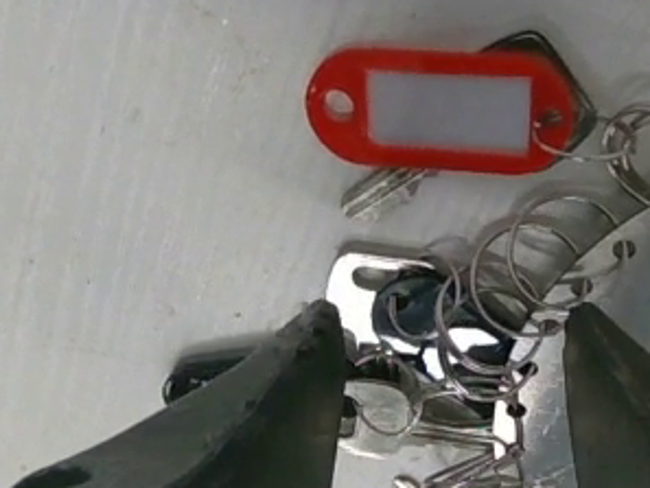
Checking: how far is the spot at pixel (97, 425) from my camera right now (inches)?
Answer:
8.7 in
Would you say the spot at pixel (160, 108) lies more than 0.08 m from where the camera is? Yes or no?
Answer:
yes
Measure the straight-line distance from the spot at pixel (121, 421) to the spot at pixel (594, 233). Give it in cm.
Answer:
12.4 cm
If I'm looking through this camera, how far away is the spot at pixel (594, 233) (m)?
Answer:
0.162 m
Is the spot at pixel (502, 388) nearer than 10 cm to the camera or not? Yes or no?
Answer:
no
